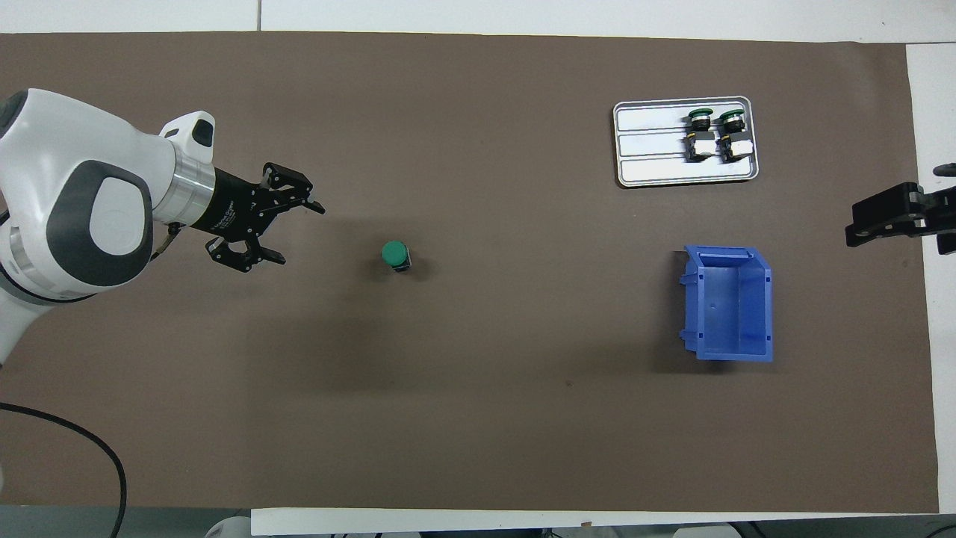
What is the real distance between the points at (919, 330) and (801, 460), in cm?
29.3
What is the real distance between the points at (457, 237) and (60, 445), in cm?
71.6
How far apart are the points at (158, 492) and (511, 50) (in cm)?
92.6
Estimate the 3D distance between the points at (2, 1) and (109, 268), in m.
0.821
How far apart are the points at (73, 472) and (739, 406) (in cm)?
107.8
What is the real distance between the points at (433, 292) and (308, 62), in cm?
45.2
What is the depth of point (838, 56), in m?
0.881
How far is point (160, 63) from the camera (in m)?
0.884
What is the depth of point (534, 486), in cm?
82.0
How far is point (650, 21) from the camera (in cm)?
88.9
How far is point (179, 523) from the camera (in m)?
1.566
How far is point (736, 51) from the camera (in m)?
0.884
